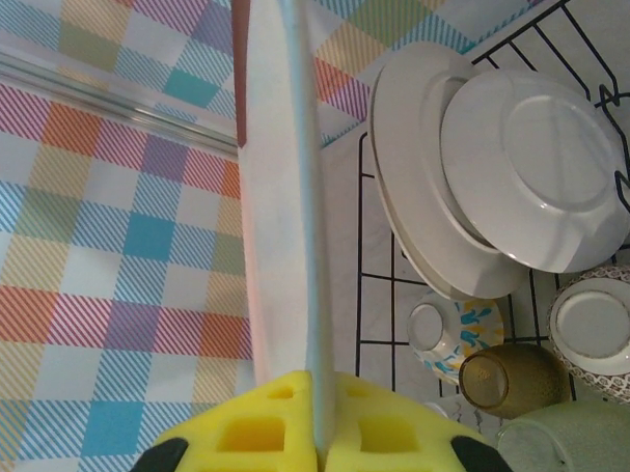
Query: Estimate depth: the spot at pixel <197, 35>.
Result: 64.2 cm, roughly.
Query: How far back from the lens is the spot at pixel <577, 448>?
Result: About 27.0 cm.
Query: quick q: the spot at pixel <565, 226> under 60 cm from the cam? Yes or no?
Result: Yes
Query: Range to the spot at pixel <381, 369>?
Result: That's 60.4 cm.
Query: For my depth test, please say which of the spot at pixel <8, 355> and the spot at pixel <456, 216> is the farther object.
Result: The spot at pixel <8, 355> is the more distant one.
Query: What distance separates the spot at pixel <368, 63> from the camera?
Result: The camera is 67.5 cm from the spot at pixel <368, 63>.
